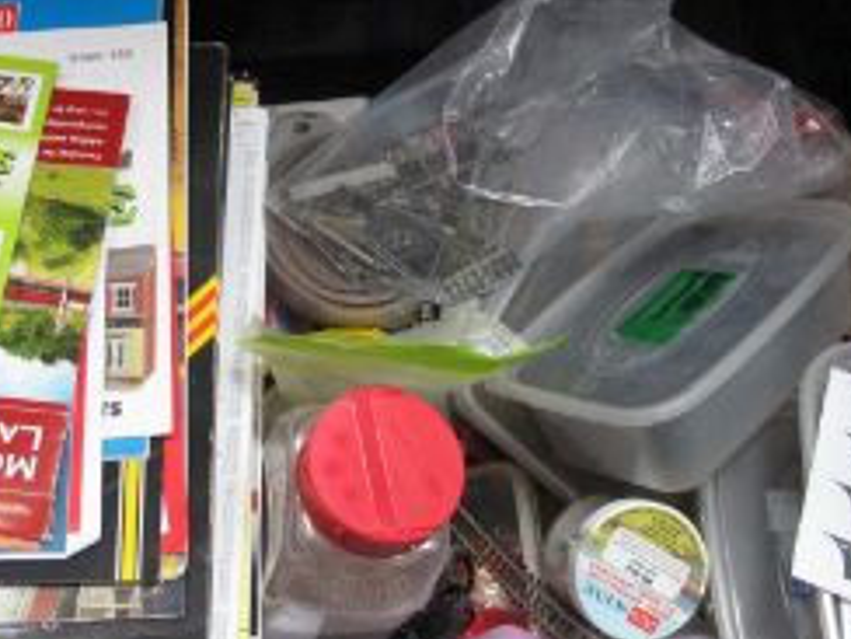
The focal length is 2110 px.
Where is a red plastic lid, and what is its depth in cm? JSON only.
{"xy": [381, 473], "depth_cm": 89.8}
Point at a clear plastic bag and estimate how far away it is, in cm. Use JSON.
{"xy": [556, 130], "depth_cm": 108.5}
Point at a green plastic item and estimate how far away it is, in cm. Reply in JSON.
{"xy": [392, 357], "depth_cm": 97.4}
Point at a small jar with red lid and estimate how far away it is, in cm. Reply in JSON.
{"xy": [354, 525], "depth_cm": 89.4}
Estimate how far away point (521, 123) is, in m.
1.091
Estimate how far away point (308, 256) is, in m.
1.107
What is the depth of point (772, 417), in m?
1.084
